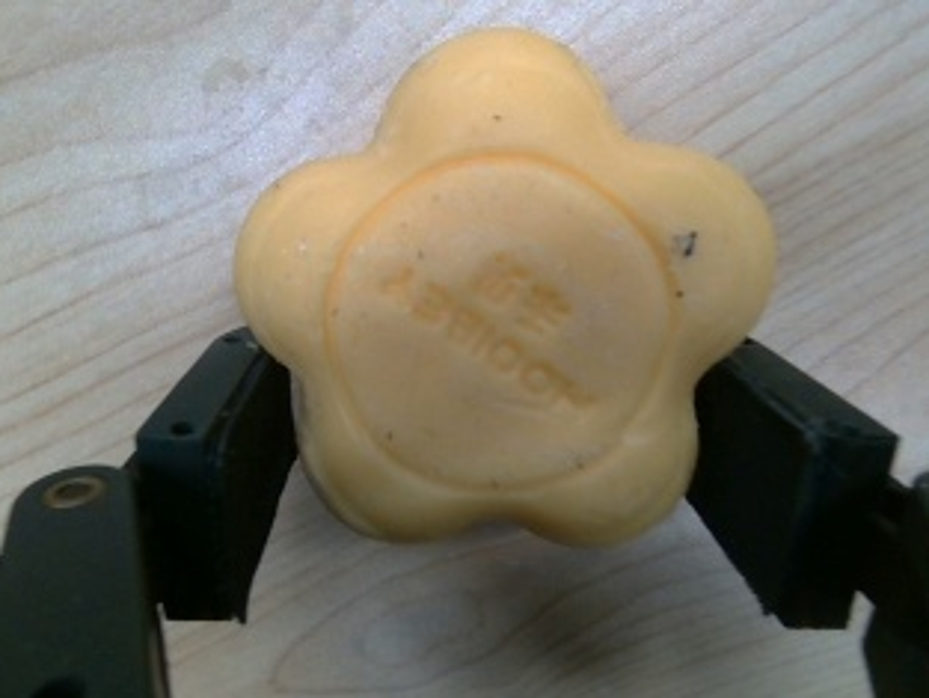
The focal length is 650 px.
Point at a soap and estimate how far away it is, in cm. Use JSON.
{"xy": [506, 292], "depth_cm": 6.6}
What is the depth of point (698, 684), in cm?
11.5
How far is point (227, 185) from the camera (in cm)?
10.5
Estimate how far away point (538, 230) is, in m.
0.064
